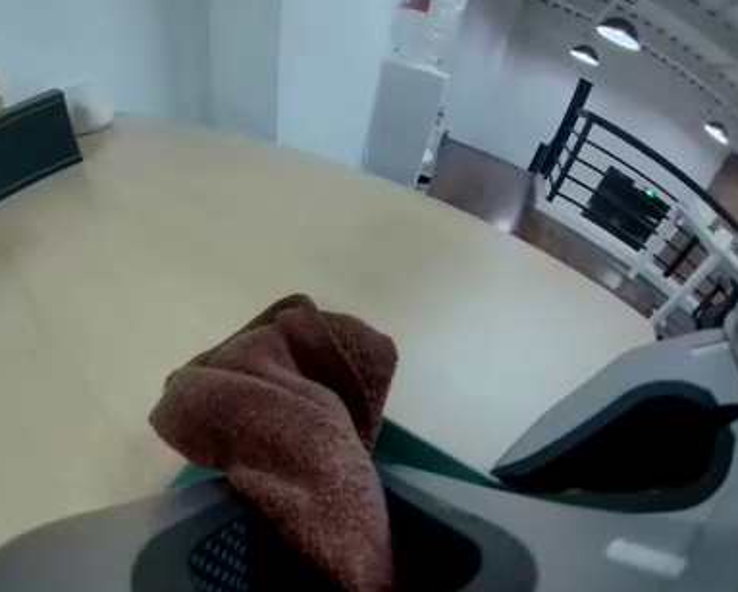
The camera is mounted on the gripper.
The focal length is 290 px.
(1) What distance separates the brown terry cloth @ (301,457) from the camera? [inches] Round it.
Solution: approximately 3 inches
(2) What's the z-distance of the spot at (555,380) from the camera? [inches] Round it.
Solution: approximately 7 inches
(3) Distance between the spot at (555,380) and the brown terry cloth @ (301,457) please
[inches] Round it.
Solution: approximately 7 inches
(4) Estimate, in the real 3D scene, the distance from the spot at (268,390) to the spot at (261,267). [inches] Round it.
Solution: approximately 5 inches
